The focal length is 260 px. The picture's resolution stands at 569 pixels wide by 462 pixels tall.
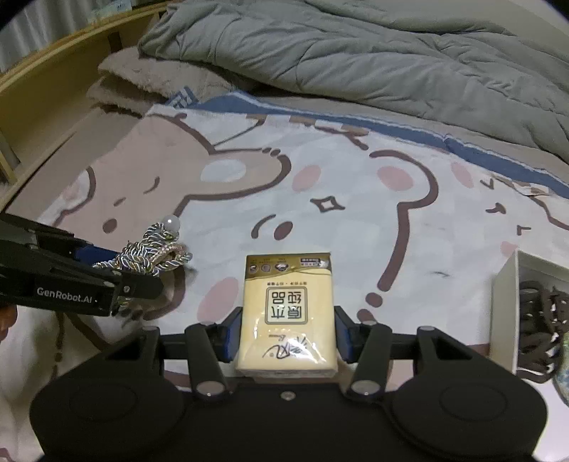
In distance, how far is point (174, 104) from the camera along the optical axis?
46.0 centimetres

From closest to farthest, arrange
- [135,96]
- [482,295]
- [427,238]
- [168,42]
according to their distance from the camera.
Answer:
[482,295], [427,238], [168,42], [135,96]

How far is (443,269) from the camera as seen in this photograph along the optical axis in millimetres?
213

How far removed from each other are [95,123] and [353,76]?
0.68m

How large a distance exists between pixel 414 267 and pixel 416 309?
0.136 ft

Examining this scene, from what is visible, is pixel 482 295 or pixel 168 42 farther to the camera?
pixel 168 42

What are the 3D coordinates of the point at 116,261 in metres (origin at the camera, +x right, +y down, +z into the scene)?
(-0.132, 0.011, 0.170)

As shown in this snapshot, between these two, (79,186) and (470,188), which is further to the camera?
(79,186)

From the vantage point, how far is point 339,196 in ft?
0.91

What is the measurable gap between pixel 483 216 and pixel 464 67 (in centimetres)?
42.1

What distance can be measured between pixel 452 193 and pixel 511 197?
103mm

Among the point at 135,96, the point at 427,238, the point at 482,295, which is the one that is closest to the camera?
the point at 482,295

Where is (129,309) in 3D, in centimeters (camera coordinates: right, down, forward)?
(-14.7, 5.7, 20.6)

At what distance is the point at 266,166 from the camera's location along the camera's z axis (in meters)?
0.32

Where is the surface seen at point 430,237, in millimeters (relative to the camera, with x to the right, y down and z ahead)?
(137, -10, 234)

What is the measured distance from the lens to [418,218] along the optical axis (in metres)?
0.25

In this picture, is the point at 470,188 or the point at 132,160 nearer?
the point at 470,188

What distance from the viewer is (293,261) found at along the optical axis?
0.14 m

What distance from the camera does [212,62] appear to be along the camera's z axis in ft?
1.54

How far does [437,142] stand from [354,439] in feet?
1.41

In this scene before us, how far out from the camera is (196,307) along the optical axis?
211mm

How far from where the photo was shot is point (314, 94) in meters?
0.50

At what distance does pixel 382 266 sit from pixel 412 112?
1.273ft
